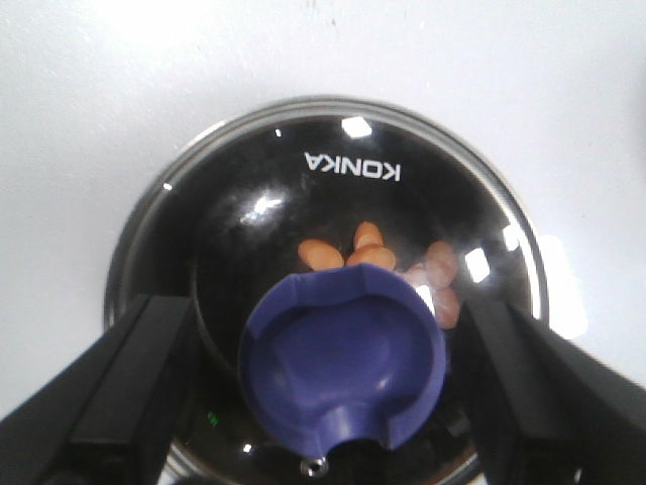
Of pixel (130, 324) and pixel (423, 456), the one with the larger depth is pixel (423, 456).
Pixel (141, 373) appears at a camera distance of 0.083 m.
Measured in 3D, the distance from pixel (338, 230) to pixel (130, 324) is 0.190 m.
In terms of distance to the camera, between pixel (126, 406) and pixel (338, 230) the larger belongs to pixel (338, 230).
